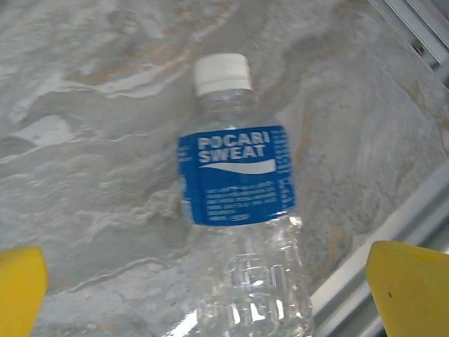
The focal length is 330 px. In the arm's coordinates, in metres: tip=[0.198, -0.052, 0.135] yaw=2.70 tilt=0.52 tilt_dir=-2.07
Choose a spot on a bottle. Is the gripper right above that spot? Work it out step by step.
Bottle: pixel (234, 159)
Spot straight below the gripper: (201, 219)
Gap right in the picture ~ 0.015 m
Gap up in the picture ~ 0.028 m
Picture right, in the arm's axes = (cos(yaw), sin(yaw)) = (cos(2.70), sin(2.70)) = (-0.904, 0.427)
Picture up, in the arm's axes = (-sin(yaw), cos(yaw)) = (-0.427, -0.904)
Move = gap right * picture right + gap up * picture up = 0.015 * (-0.904, 0.427) + 0.028 * (-0.427, -0.904) = (-0.026, -0.019) m
New position = tip + move = (0.198, -0.052) + (-0.026, -0.019) = (0.172, -0.071) m
Distance to move = sqrt((-0.026)**2 + (-0.019)**2) = 0.032 m
Lined up (within 0.02 m)? 0.032 >= 0.02, so no
